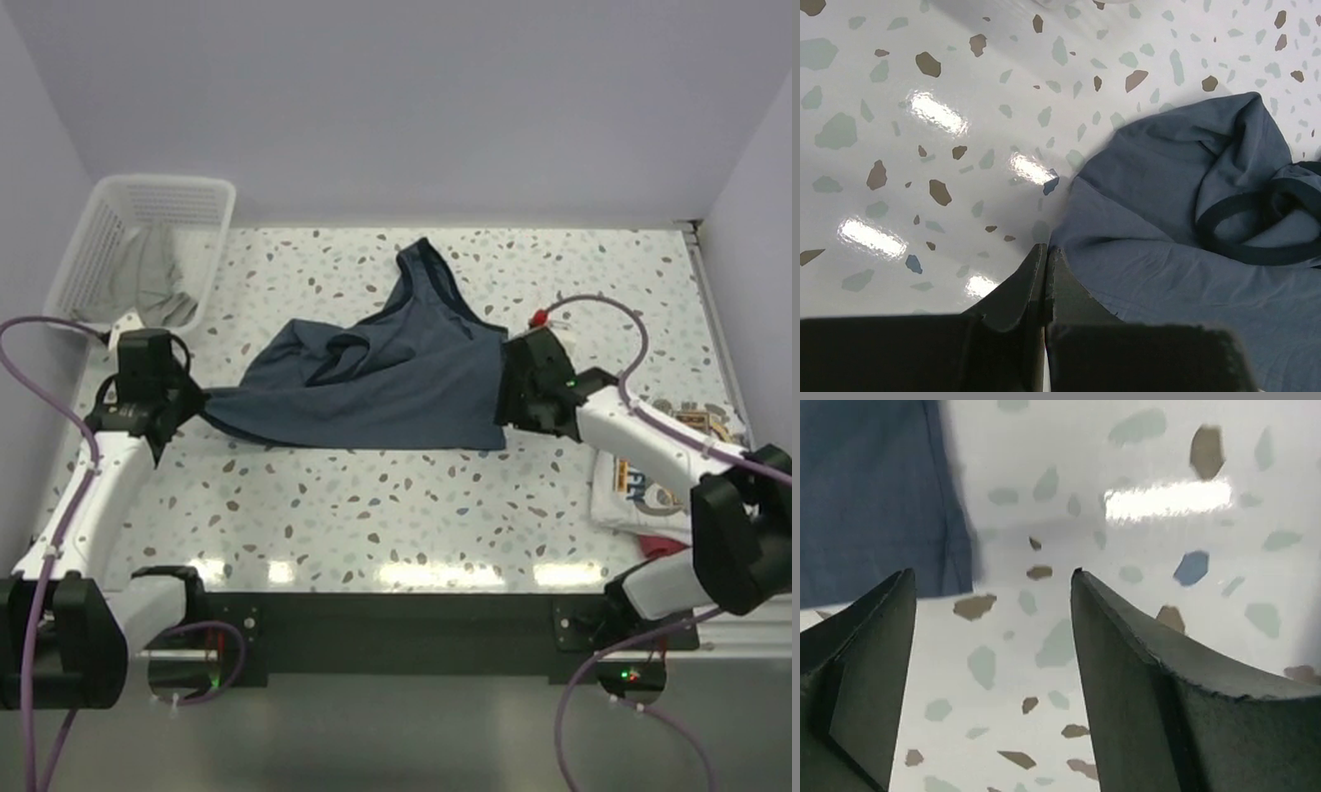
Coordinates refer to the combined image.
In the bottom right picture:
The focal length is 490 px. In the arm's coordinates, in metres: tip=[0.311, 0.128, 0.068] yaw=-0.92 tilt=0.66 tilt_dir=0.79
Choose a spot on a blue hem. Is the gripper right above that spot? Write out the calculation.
Blue hem: pixel (834, 579)
Where the gripper would land: (1005, 542)
Offset right in the picture ≈ -0.074 m
Offset up in the picture ≈ -0.018 m
Picture right, in the arm's axes = (cos(yaw), sin(yaw)) = (cos(-0.92), sin(-0.92)) = (0.606, -0.796)
Picture up, in the arm's axes = (-sin(yaw), cos(yaw)) = (0.796, 0.606)
Move = offset right * picture right + offset up * picture up = -0.074 * (0.606, -0.796) + (-0.018) * (0.796, 0.606) = (-0.059, 0.048) m
Target = tip + move = (0.311, 0.128) + (-0.059, 0.048) = (0.252, 0.176) m
Length of the move = sqrt((-0.059)^2 + 0.048^2) = 0.076 m
Lined up (within 0.02 m)? 0.076 >= 0.02, so no
